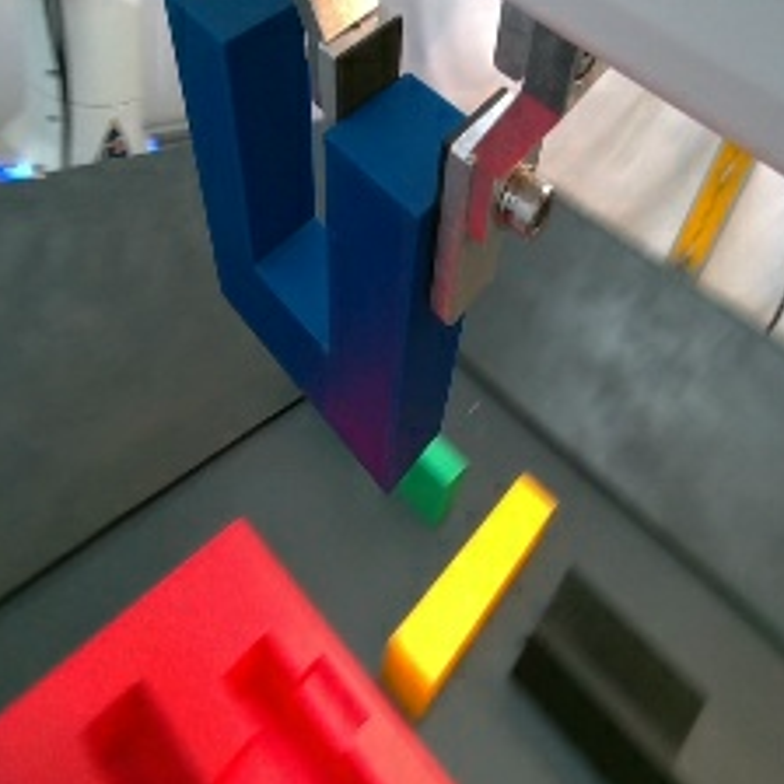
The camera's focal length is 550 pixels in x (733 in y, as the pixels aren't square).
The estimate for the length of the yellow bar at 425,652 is 0.205 meters.
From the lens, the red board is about 0.323 meters away.
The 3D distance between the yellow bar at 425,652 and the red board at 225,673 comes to 0.138 meters.
